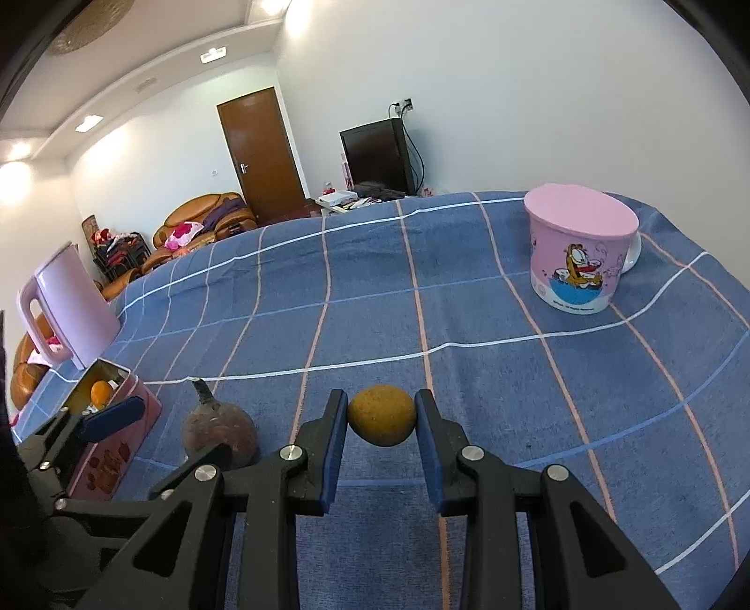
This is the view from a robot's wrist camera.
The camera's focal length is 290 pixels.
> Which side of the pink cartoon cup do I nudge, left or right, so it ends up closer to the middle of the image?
right
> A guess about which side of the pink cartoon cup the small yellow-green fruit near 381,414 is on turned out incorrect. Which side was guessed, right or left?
right
